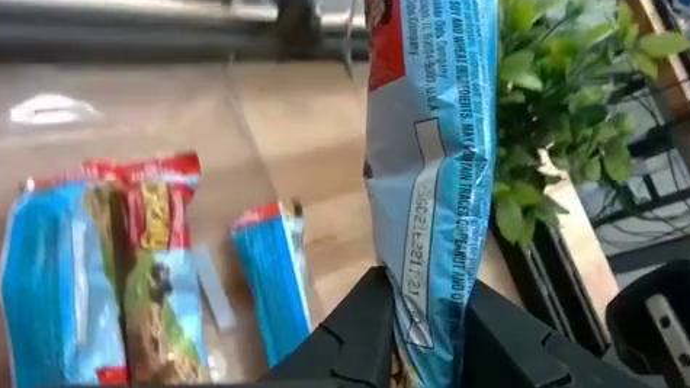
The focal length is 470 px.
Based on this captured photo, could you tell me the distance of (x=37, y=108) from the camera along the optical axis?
225 millimetres

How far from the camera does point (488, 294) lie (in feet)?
0.291

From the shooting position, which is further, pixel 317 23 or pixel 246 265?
pixel 317 23

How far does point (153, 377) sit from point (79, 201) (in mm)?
76

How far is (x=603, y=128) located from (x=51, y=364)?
0.972 feet

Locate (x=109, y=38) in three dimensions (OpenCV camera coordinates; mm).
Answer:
(-114, -75, 241)

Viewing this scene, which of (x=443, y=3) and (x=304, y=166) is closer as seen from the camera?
(x=443, y=3)

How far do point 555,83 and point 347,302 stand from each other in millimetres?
248

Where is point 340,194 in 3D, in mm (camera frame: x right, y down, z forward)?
(-2, 0, 306)

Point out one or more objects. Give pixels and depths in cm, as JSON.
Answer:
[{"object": "blue granola bar", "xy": [429, 164], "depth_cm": 8.9}]

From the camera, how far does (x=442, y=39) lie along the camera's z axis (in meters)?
0.088

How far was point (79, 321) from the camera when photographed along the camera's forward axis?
17.7cm

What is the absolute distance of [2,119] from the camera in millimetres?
215

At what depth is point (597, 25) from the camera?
0.954ft

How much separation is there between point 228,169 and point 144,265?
3.13 inches

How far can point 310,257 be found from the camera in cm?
27.5

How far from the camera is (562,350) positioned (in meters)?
0.065

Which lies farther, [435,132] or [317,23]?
[317,23]
